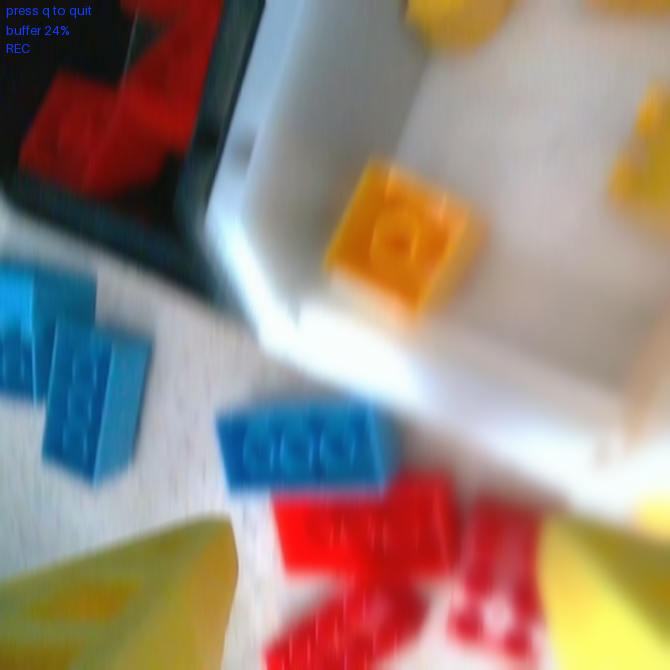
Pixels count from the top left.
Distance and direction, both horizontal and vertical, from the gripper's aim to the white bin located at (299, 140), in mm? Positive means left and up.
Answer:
[20, 58]
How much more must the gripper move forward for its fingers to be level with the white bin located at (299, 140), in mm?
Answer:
67
